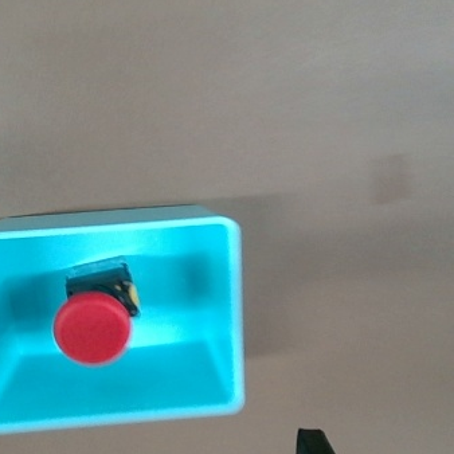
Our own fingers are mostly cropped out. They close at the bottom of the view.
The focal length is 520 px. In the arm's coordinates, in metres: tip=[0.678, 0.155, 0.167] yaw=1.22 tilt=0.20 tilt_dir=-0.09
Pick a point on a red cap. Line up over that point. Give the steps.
Red cap: pixel (92, 323)
Spot straight below the gripper: (148, 271)
Gap right in the picture ≈ -0.027 m
Gap up in the picture ≈ 0.001 m
Picture right, in the arm's axes = (cos(yaw), sin(yaw)) = (cos(1.22), sin(1.22)) = (0.344, 0.939)
Picture up, in the arm's axes = (-sin(yaw), cos(yaw)) = (-0.939, 0.344)
Move = gap right · picture right + gap up · picture up = -0.027 · (0.344, 0.939) + 0.001 · (-0.939, 0.344) = (-0.010, -0.025) m
New position = tip + move = (0.678, 0.155) + (-0.010, -0.025) = (0.668, 0.130) m
Distance to move = √((-0.010)² + (-0.025)²) = 0.027 m
Already lined up (within 0.02 m)? 0.027 ≥ 0.02, so no
